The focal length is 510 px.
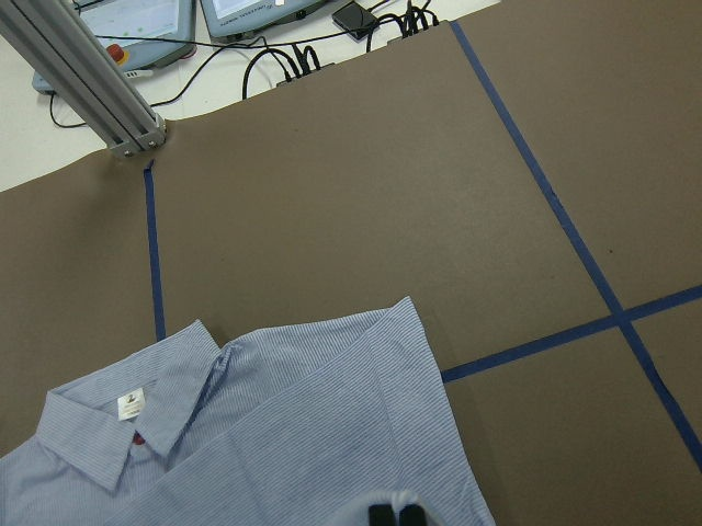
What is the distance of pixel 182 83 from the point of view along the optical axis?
83.0cm

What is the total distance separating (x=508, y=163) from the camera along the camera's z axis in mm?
498

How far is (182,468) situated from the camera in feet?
1.39

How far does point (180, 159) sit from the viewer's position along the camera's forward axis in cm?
60.0

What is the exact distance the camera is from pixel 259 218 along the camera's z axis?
1.750 ft

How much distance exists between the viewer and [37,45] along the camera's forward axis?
47.9 centimetres

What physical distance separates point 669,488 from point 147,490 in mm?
398

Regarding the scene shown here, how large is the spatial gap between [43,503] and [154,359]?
14.9cm

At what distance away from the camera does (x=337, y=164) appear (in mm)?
544

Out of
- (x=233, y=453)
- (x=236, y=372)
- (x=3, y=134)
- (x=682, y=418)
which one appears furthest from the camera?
(x=3, y=134)

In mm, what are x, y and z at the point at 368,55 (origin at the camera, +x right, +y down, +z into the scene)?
(19, -249, 611)

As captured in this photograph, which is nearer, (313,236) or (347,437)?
(347,437)

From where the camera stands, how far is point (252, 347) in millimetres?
462

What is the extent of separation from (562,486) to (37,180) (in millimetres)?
669

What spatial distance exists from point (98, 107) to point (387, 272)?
36.4cm

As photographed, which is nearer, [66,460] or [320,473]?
[320,473]

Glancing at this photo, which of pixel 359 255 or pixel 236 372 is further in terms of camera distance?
pixel 359 255

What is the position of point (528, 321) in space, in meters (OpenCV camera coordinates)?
(0.147, 0.050, 0.423)

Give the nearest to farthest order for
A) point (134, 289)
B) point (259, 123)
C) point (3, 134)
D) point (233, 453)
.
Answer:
point (233, 453) → point (134, 289) → point (259, 123) → point (3, 134)

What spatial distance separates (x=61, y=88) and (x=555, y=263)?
0.51 m

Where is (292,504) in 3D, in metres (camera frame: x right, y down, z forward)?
(-0.047, 0.191, 0.398)

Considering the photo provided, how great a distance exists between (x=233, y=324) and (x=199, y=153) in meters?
0.23

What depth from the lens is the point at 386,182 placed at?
1.703 ft
